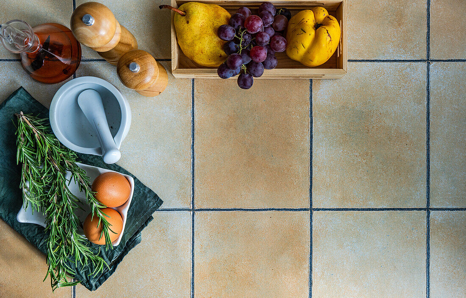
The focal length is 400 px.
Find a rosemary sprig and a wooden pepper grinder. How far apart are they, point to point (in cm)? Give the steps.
Rosemary sprig: at (56, 199), depth ≈ 54.8 cm
Wooden pepper grinder: at (142, 73), depth ≈ 51.6 cm
Difference across the image ≈ 20.8 cm
Depth difference = 54.8 - 51.6 = 3.2 cm
Distance = √(difference across the image² + depth difference²) = √(20.8² + 3.2²) = 21.0 cm
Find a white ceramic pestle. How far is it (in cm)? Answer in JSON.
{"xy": [99, 123], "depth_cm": 52.8}
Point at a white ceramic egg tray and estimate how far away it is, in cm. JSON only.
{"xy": [81, 196], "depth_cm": 58.5}
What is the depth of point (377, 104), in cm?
62.8
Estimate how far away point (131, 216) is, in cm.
60.5
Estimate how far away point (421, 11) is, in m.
0.625
